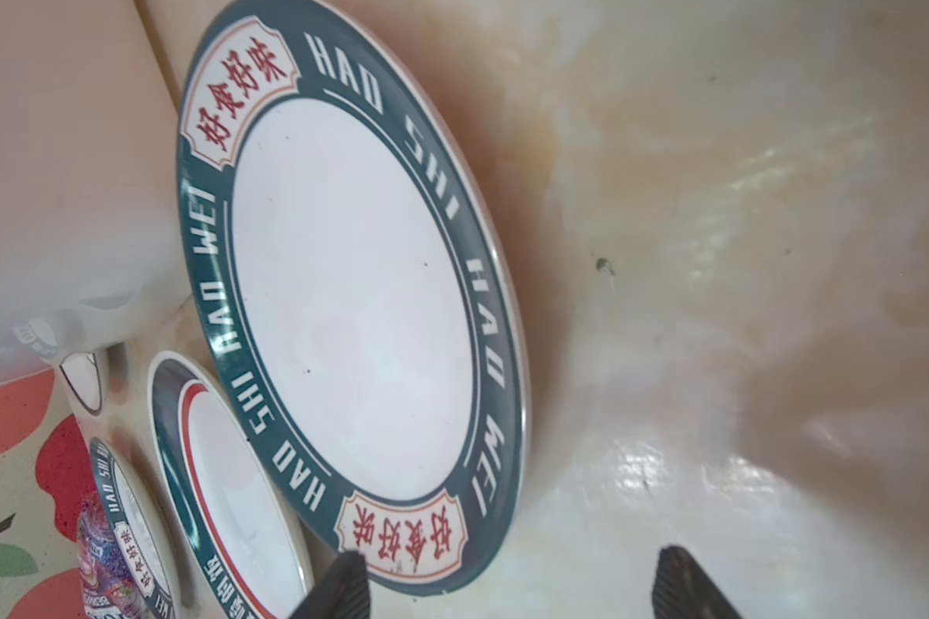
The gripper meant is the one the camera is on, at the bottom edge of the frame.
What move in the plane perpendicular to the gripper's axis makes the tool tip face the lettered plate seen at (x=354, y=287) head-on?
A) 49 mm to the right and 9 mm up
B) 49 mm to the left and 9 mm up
B)
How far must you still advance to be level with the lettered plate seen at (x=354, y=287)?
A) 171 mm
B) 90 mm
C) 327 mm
B)
